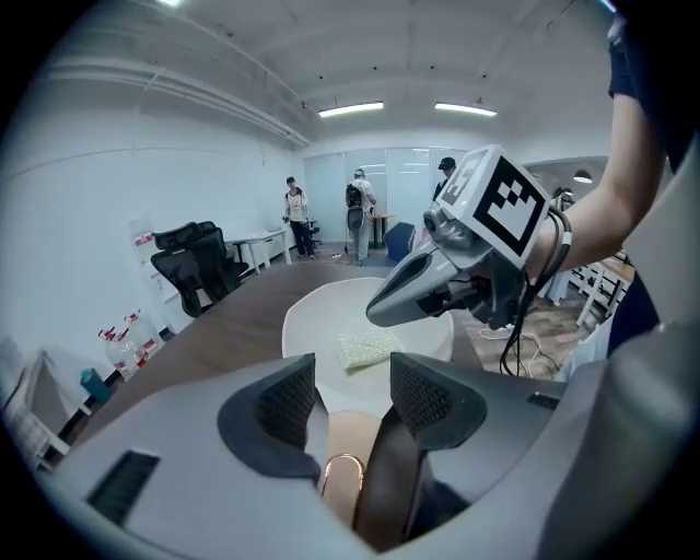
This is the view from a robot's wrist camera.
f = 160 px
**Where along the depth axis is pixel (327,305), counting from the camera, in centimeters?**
40.9

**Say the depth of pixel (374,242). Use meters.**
3.970

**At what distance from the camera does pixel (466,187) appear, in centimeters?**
9.6

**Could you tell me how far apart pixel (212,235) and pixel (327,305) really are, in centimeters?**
264.1

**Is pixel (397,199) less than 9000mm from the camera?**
Yes.

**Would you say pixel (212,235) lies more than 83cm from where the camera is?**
Yes.

